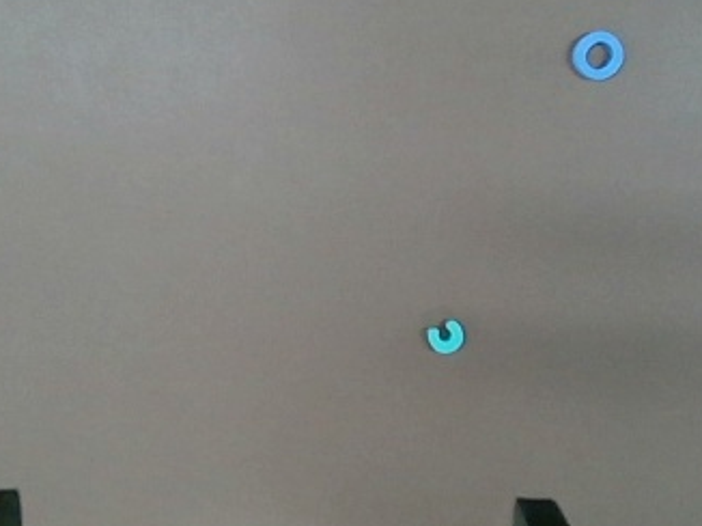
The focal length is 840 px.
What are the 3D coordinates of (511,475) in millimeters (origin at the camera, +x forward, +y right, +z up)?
(633, 119, -157)

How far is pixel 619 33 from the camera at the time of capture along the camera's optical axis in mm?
575

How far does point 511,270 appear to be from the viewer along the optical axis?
60.6 cm

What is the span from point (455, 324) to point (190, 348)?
19.5 cm

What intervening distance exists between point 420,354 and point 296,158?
169 millimetres

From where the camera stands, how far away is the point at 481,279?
1.991ft

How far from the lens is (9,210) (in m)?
0.601

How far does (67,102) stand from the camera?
587mm

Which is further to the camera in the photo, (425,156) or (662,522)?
(662,522)

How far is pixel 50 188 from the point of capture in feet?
1.963

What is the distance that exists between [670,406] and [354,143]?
300 mm

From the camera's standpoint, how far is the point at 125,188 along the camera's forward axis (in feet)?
1.961

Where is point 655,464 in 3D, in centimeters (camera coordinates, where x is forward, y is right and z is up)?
(63.0, 22.4, -14.8)

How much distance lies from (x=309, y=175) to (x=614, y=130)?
21.7 centimetres

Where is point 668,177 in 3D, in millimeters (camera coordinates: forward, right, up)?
(593, 223, 60)

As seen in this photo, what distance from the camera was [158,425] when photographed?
2.065 ft

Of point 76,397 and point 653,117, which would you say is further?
point 76,397

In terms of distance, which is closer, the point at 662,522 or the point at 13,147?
the point at 13,147

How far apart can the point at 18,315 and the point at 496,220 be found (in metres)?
0.359

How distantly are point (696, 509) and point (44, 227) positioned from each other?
0.526 m

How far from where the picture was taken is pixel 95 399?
626 millimetres
